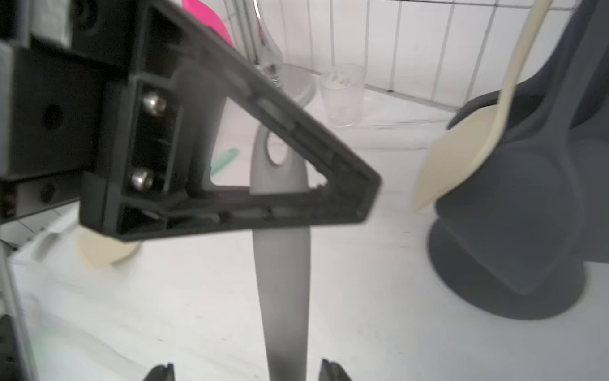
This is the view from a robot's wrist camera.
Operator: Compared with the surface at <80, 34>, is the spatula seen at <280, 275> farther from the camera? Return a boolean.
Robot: True
